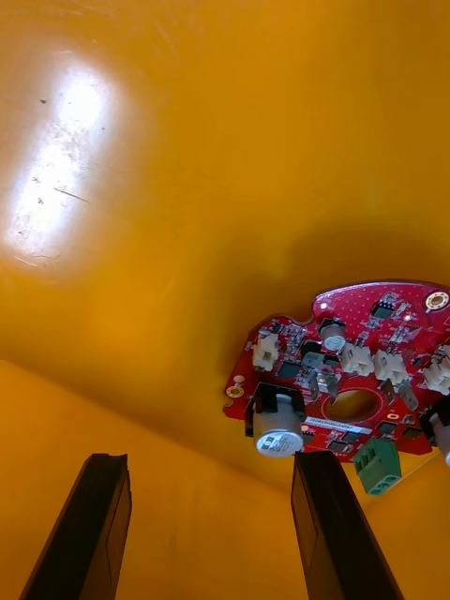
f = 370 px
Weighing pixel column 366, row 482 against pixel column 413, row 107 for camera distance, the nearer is pixel column 413, row 107.
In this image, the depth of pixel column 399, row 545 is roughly 0.151 meters.
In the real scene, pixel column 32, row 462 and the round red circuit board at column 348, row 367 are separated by 0.102 meters, point to point.
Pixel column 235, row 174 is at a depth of 0.103 meters.
